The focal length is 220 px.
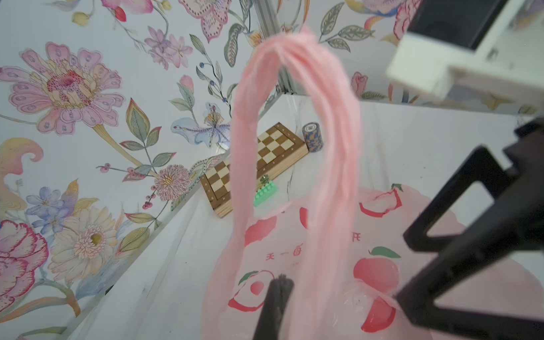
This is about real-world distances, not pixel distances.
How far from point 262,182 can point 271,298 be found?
404mm

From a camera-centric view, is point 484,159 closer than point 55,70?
Yes

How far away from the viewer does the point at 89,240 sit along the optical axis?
1.523 feet

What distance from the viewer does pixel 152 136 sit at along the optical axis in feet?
1.691

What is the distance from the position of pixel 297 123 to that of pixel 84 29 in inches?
17.85

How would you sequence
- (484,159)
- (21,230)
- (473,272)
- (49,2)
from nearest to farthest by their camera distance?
(473,272) < (484,159) < (49,2) < (21,230)

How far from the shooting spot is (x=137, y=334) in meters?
0.382

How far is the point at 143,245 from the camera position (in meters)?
0.532

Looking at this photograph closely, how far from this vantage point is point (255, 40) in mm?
656

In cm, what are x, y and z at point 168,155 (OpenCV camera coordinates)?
(-24.9, -3.4, 55.2)

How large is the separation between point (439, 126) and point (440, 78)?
436 millimetres

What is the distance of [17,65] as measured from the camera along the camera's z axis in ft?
1.138

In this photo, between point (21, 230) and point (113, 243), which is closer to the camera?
point (21, 230)

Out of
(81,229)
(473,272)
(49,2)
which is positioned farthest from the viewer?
(81,229)

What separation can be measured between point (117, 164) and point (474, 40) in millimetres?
559

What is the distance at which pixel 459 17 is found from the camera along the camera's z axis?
0.287 feet

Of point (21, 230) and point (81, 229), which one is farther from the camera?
point (81, 229)

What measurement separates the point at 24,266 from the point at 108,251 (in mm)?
119

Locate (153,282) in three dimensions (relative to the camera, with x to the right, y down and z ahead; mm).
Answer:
(-223, 199, 437)

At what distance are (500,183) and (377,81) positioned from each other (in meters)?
0.532

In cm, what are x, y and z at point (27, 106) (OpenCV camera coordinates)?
(-38.1, -9.3, 36.4)

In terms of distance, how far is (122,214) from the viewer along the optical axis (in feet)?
1.641

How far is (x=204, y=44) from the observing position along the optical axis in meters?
0.552
